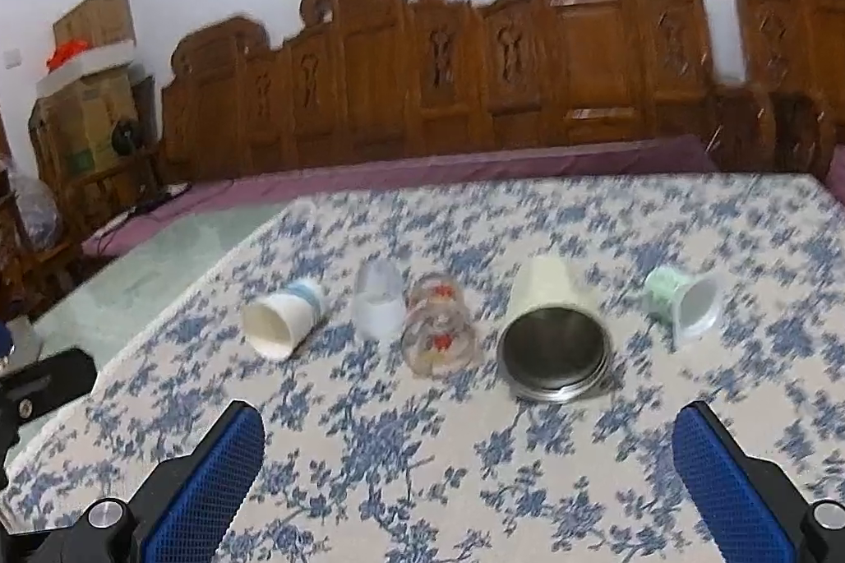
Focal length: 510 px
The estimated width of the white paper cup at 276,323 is 59mm.
